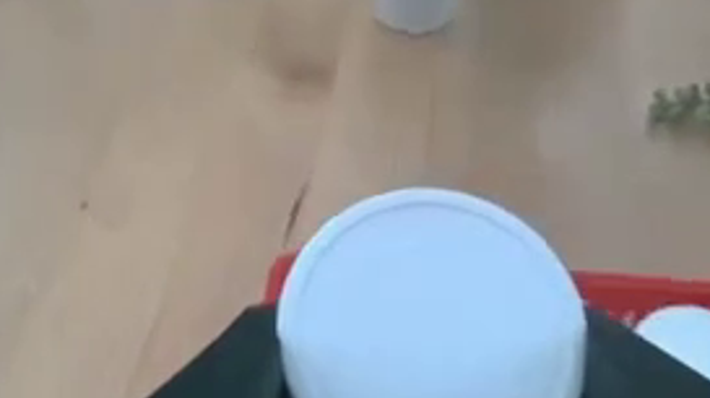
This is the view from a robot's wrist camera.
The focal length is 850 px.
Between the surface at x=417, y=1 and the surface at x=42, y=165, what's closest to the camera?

The surface at x=42, y=165

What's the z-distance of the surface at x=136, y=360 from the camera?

12 inches

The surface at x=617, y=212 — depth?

14 inches

